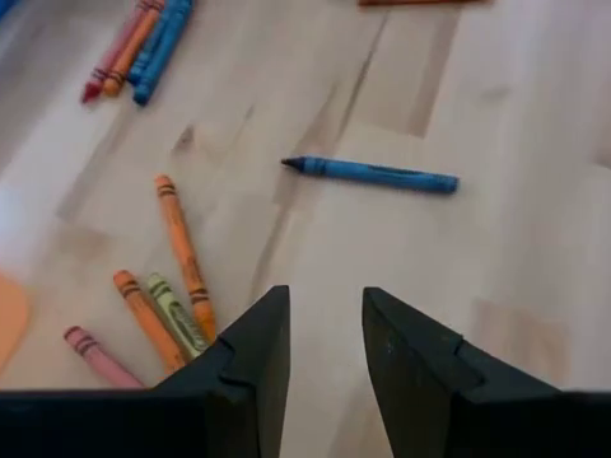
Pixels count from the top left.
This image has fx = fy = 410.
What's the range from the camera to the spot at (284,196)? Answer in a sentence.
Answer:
Relative to the camera, the spot at (284,196) sits at a depth of 8.6 in.
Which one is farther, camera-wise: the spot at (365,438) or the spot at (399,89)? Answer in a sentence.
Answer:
Measured from the camera, the farther of the spot at (365,438) and the spot at (399,89) is the spot at (399,89).
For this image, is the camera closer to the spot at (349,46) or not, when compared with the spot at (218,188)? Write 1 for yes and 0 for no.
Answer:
0
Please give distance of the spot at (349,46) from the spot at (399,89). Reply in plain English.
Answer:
Straight-line distance, the spot at (349,46) to the spot at (399,89): 1.7 in.
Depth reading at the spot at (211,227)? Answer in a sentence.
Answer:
The photo places the spot at (211,227) at a depth of 8.3 in.
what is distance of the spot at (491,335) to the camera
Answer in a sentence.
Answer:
From where the picture was taken, the spot at (491,335) is about 7.4 in away.
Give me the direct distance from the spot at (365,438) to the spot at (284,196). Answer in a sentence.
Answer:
The distance from the spot at (365,438) to the spot at (284,196) is 4.7 in.
